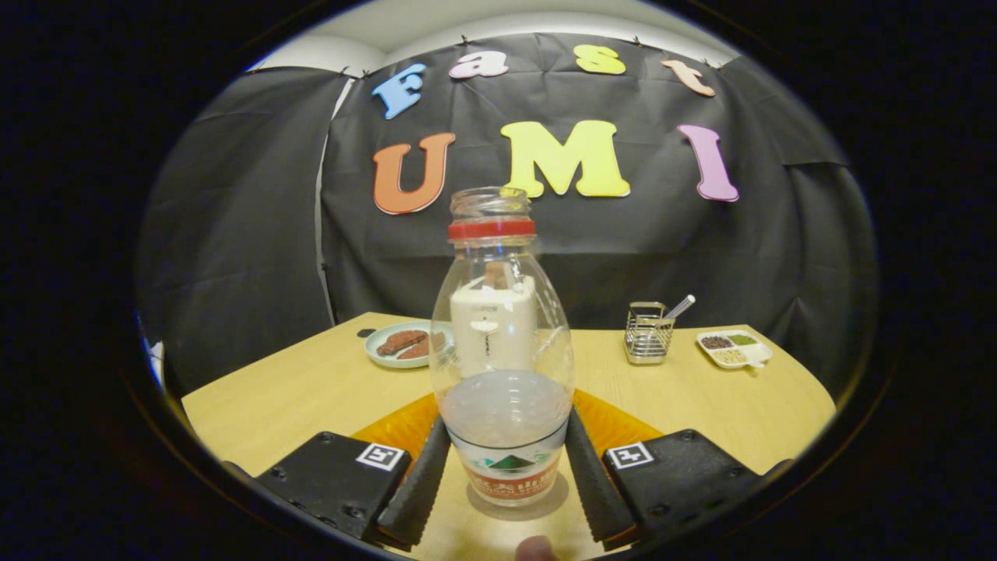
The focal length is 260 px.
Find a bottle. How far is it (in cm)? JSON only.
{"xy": [500, 349], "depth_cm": 8.8}
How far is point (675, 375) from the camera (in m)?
0.319
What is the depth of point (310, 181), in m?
0.774
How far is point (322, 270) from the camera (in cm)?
89.8
